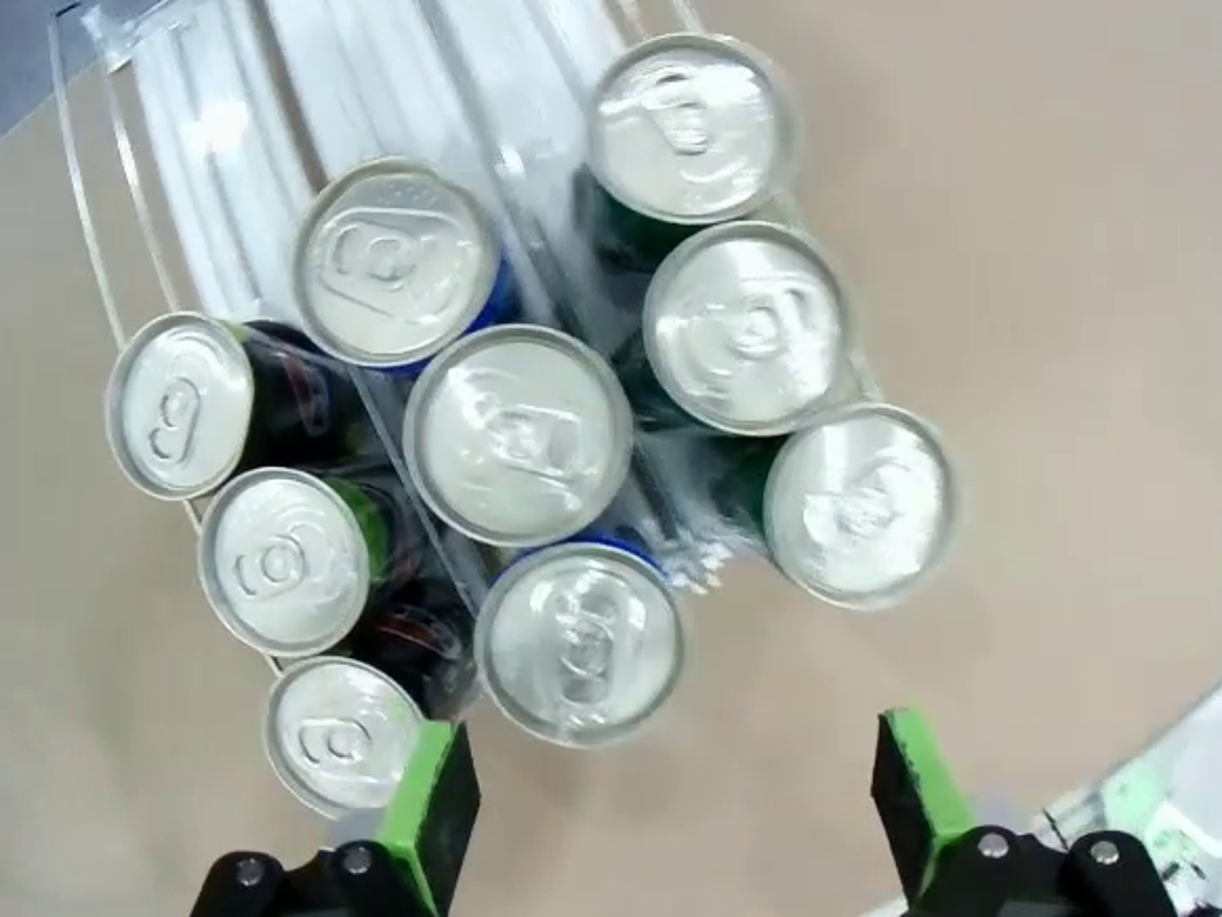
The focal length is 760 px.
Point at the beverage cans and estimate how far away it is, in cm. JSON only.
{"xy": [528, 434], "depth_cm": 17.3}
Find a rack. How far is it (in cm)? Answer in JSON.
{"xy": [158, 110], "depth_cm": 26.9}
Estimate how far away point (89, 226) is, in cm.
27.3
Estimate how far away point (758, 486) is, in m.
0.19
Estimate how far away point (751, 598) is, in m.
0.33
